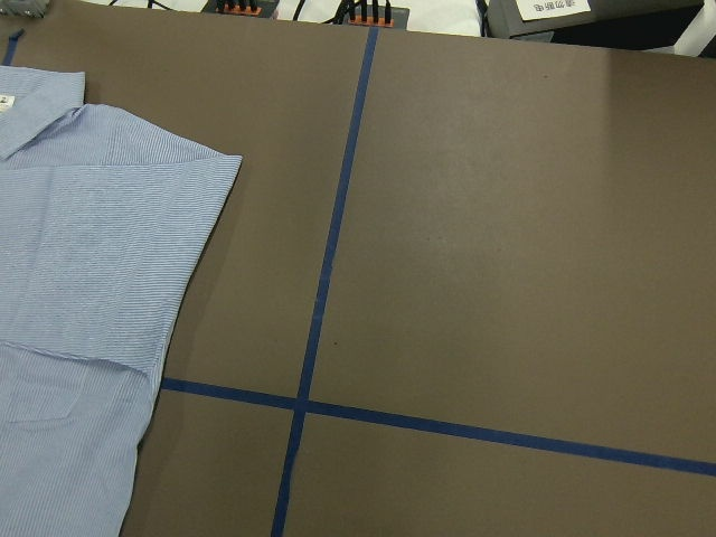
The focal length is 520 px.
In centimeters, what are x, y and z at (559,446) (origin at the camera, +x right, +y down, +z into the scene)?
(16.6, 14.9, 42.8)

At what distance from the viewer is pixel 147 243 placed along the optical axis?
1.634 feet

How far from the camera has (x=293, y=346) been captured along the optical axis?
463 mm

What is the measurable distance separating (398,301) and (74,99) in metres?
0.40

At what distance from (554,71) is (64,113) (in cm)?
50.7

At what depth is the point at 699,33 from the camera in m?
0.62

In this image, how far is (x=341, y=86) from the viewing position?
539 mm

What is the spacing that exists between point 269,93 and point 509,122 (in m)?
0.25

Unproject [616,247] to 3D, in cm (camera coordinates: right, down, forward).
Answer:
(23.6, -1.7, 47.5)

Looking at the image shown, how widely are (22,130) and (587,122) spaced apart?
57.7 centimetres

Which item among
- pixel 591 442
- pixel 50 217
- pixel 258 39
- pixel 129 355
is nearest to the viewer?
pixel 591 442

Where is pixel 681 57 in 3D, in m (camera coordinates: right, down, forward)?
(0.331, -0.215, 0.529)

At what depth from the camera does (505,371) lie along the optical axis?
0.45 m

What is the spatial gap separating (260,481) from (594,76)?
0.50 m

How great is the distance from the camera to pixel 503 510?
41.6 cm

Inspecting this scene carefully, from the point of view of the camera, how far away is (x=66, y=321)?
0.48 m

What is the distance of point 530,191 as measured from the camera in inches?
19.48

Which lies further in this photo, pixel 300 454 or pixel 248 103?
pixel 248 103

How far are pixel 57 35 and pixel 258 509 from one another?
0.55 metres

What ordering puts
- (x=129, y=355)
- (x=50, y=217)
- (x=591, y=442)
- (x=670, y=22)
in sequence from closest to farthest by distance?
1. (x=591, y=442)
2. (x=129, y=355)
3. (x=50, y=217)
4. (x=670, y=22)

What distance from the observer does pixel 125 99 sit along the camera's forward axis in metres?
0.55

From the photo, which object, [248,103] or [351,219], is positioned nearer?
[351,219]

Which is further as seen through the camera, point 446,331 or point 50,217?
point 50,217
